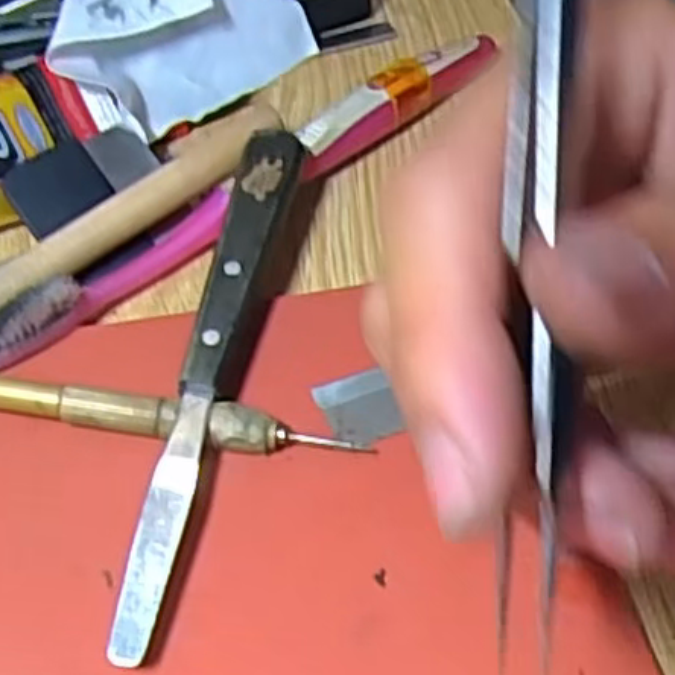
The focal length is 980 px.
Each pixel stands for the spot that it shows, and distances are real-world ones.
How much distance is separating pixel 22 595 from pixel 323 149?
5.77 inches

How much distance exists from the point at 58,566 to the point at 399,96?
0.17 meters

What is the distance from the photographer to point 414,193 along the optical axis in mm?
137

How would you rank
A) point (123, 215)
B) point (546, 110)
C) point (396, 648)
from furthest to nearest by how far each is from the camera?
1. point (123, 215)
2. point (396, 648)
3. point (546, 110)

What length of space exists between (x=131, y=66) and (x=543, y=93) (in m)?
0.20

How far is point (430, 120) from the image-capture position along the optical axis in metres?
0.30

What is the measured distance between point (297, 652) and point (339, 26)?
0.720 ft

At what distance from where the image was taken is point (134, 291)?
25.5 centimetres

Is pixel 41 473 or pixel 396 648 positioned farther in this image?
pixel 41 473

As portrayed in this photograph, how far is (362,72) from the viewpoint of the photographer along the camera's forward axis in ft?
1.07

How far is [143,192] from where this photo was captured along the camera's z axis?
26.0 cm

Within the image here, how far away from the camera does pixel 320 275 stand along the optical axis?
265mm

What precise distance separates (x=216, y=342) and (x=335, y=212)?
2.89 inches

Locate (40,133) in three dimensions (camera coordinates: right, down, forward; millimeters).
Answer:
(-82, -56, 268)

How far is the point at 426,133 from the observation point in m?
0.31

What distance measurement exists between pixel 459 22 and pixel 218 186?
0.12 metres

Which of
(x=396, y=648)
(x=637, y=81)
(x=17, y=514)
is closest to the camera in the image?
(x=637, y=81)

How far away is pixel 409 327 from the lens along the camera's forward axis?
0.13 meters

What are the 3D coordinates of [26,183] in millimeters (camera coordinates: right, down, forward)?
(-84, -42, 263)

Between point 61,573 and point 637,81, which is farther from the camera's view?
point 61,573

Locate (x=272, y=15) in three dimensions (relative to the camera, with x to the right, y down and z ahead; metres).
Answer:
(-0.021, -0.103, 0.315)

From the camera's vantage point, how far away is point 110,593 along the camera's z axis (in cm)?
19.9

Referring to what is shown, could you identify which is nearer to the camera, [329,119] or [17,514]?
[17,514]
